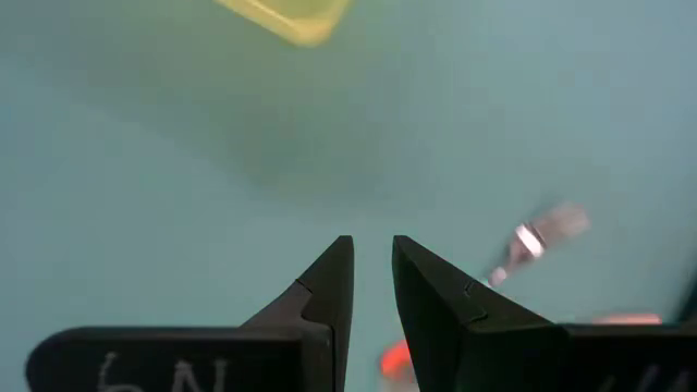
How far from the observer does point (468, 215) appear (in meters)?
0.24

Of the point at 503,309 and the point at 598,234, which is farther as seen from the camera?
the point at 598,234

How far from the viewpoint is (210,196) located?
0.23m

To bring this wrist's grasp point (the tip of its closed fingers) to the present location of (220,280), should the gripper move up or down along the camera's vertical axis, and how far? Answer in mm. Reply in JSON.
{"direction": "down", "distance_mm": 41}

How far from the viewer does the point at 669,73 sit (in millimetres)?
233

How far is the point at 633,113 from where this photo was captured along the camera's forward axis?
9.29 inches

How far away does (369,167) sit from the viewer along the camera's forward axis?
233mm

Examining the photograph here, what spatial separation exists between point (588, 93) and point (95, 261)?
1.132 ft

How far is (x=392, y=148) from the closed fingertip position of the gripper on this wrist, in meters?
0.13

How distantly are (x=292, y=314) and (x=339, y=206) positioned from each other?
17.5 cm

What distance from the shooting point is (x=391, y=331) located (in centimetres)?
25.0

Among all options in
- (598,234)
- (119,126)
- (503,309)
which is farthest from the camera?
(598,234)

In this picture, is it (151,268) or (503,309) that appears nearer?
(503,309)

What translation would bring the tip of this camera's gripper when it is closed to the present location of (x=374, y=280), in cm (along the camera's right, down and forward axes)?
(0.8, 4.2, 13.5)

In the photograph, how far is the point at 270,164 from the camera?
0.23 metres

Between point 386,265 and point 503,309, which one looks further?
point 386,265

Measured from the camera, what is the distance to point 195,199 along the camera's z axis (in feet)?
0.76

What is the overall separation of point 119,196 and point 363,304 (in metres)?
0.18

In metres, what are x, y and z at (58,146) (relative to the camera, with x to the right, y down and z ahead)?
(-0.181, -0.029, 0.220)

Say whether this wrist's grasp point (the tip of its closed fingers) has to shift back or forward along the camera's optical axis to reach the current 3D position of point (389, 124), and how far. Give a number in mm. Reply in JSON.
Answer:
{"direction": "forward", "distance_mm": 121}

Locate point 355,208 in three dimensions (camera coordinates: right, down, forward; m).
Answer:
(0.006, 0.011, 0.237)

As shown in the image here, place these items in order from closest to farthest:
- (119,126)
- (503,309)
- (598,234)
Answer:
1. (503,309)
2. (119,126)
3. (598,234)

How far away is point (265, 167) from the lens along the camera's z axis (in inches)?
9.05

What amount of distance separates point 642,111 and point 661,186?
0.06 metres

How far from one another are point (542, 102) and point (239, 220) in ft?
0.70

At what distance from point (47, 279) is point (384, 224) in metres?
0.23

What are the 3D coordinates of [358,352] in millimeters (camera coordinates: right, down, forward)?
(9, 113, 251)
